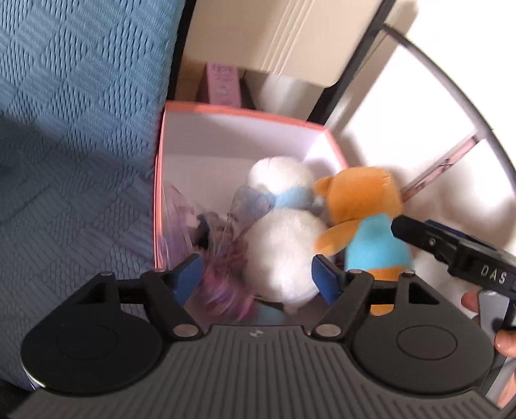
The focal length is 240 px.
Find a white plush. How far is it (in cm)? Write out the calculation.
Position in the image: (280, 240)
Endpoints: (276, 302), (289, 208)
Apparent span = sqrt((289 - 276)**2 + (302 - 208)**2) = 95 px
Actual span ~ 12.6 cm
Depth = focal length * actual span / apparent span = 240 * 12.6 / 95 = 31.8 cm
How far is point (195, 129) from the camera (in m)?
0.404
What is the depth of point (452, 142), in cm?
32.8
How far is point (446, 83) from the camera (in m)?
0.325
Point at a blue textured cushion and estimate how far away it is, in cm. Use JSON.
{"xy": [84, 69], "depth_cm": 21.6}
